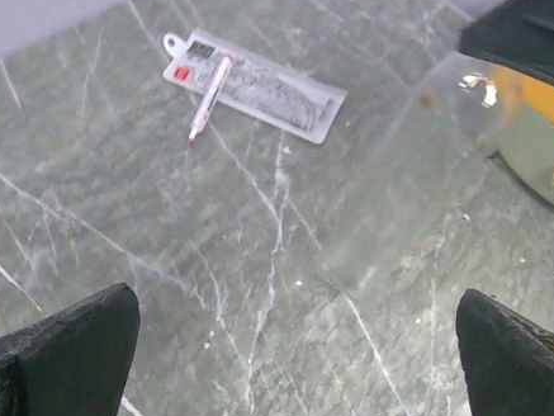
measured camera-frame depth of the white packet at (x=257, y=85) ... 57.4cm
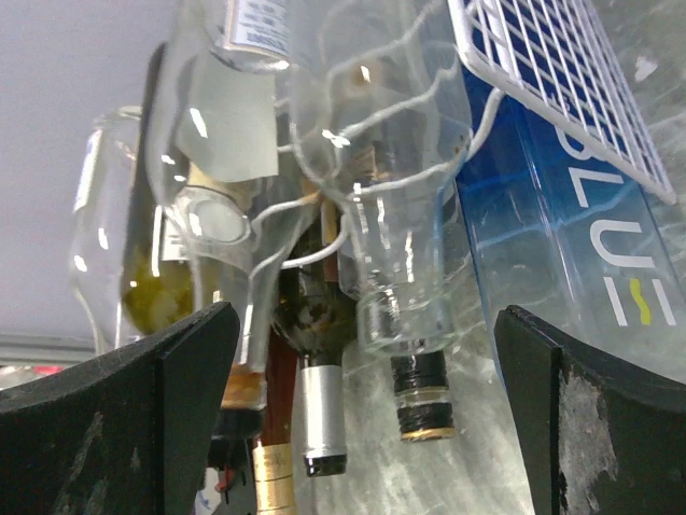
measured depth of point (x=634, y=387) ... 7.4cm
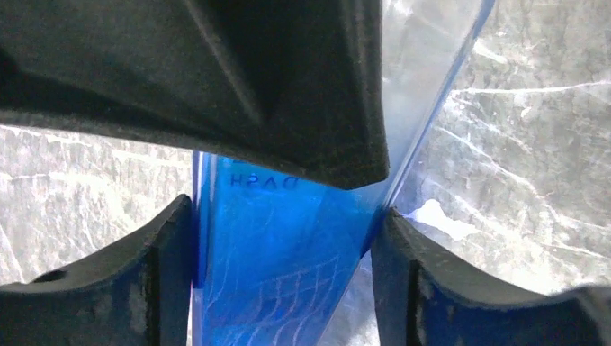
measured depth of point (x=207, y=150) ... 7.4cm
